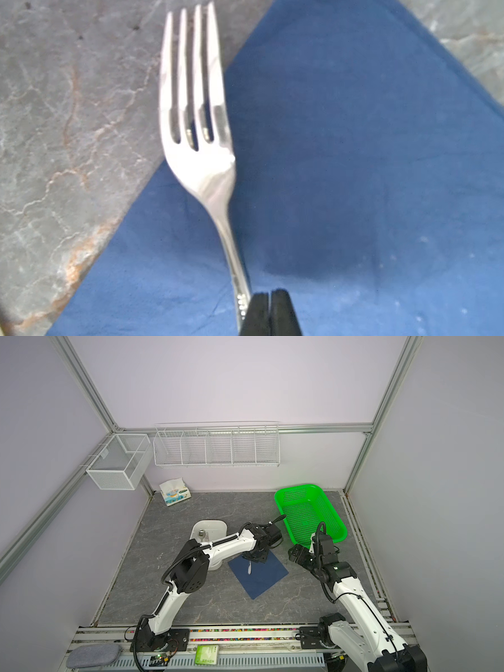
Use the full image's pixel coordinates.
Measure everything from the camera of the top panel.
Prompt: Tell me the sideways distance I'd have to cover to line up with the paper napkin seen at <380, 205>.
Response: Right by 1.6 in.

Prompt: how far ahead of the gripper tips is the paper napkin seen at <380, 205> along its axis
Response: 0.6 in.

